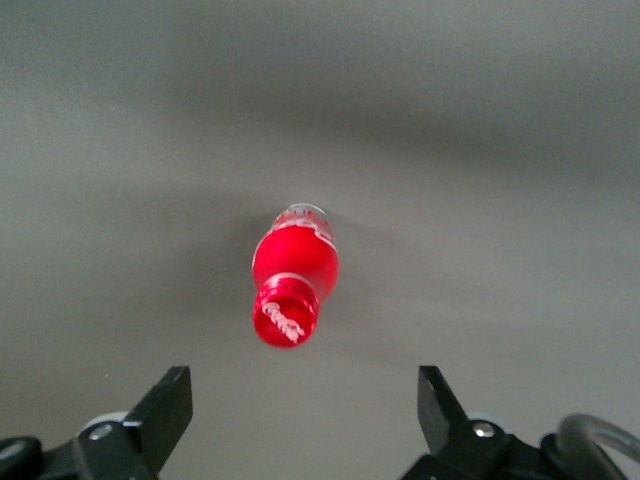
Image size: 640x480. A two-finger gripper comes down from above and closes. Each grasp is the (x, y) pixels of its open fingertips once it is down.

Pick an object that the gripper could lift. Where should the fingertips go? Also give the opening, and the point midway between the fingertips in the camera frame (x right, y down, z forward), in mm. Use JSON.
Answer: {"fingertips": [[237, 285], [340, 302]], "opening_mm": 50, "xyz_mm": [-17, 26, 185]}

